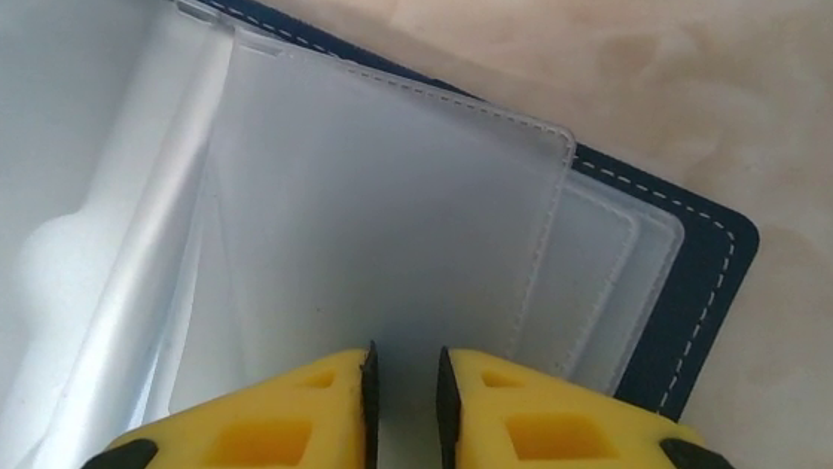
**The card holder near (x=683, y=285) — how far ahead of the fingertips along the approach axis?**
~0.8 centimeters

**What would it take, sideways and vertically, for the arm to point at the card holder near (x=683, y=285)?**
Right: 4.5 centimeters, then up: 1.2 centimeters

